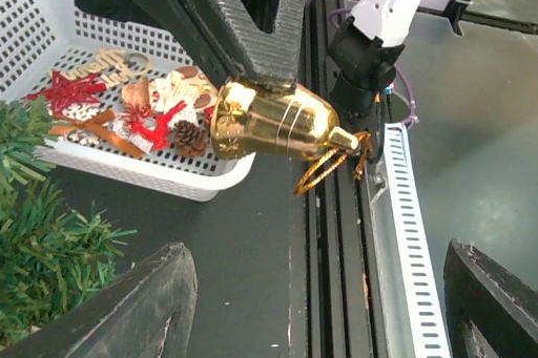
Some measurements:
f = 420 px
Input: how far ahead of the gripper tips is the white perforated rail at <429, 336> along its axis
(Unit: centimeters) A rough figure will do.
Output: The white perforated rail at <429, 336>: 23 centimetres.
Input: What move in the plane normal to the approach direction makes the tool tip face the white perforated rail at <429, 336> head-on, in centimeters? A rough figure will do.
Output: Go 11 centimetres to the right and 32 centimetres down.
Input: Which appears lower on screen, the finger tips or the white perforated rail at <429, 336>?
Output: In the image, the white perforated rail at <429, 336> appears lower than the finger tips.
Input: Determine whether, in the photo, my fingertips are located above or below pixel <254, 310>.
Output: In the photo, the fingertips are above pixel <254, 310>.
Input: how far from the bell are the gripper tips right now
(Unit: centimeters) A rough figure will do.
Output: 4 centimetres away.
